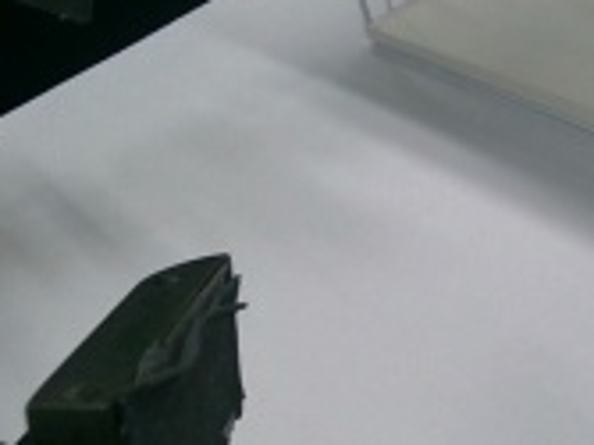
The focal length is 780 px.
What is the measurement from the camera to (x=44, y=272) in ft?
1.307

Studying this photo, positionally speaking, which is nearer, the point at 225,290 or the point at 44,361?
the point at 225,290

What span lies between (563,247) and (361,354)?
0.089 metres

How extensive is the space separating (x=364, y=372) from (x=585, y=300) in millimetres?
84

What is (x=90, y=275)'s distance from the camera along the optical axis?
1.263 feet

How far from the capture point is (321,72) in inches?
17.78

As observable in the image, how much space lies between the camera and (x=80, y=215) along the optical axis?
0.426 meters

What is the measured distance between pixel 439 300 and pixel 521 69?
141mm

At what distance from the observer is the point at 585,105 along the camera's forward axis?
33.2 centimetres

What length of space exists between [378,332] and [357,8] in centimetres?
27.0

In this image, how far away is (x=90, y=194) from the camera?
438mm

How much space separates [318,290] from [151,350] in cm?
24.9

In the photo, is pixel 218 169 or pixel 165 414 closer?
pixel 165 414

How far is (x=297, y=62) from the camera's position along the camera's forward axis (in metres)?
0.471

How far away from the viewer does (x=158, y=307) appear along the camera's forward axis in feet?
0.278

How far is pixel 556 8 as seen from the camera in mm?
400

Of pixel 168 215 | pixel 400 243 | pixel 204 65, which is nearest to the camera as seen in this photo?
pixel 400 243

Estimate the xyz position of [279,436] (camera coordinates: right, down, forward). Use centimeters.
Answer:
(-0.6, 7.5, 27.4)

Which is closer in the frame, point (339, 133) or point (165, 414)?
point (165, 414)

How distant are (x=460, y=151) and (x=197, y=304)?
0.289m

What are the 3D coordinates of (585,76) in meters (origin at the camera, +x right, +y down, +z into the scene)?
(0.134, -0.068, 0.347)

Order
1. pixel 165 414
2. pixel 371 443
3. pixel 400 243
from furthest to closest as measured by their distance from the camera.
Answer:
pixel 400 243 > pixel 371 443 > pixel 165 414

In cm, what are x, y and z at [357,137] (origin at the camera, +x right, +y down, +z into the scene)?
(3.2, -4.3, 39.5)
